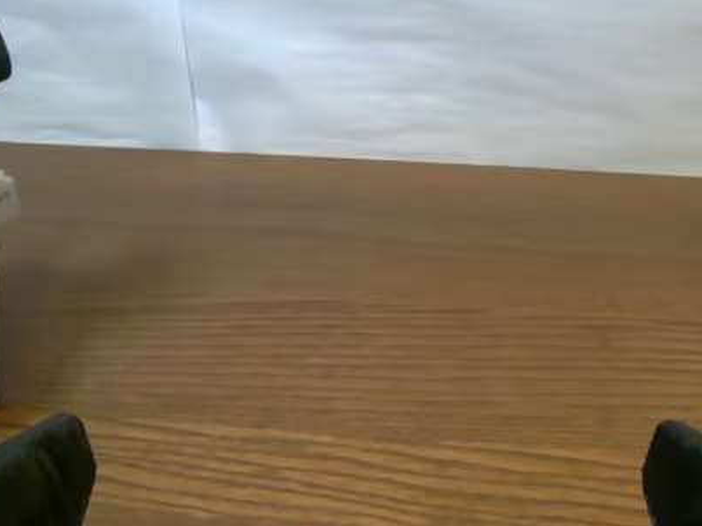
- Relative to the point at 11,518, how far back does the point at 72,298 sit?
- approximately 343 mm
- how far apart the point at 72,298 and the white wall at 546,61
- approximately 477 mm
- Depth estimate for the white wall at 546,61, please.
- approximately 562 mm
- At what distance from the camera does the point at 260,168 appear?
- approximately 614 mm
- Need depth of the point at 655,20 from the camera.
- approximately 529 mm
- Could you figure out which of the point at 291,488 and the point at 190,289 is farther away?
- the point at 190,289
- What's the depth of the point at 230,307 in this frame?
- approximately 412 mm
